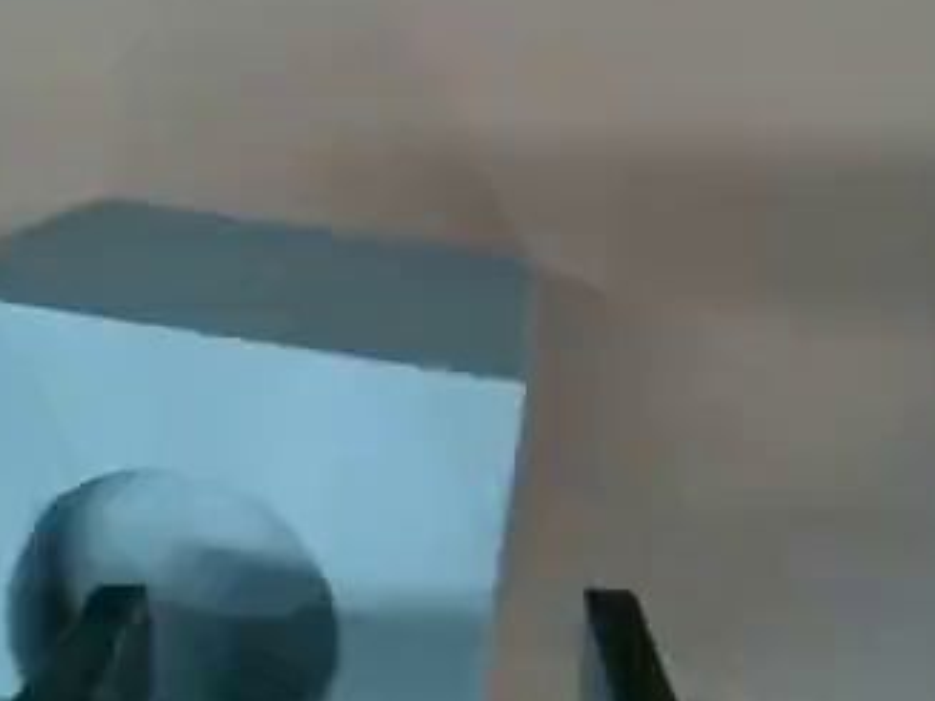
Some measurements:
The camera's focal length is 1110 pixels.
Query: If I push the block at (255,422) from its right side, will it move toward the centre or away from the centre of the photo?
a) away from the centre b) toward the centre
Result: a) away from the centre
Query: Which direction, left or right, would you tug the block at (255,422) to get it farther from the middle of the image?
a) left b) right
Result: a) left
Query: If this photo were printed across a two-page spread, which page would the round hollow at (241,602) be on, right or left?
a) right b) left
Result: b) left
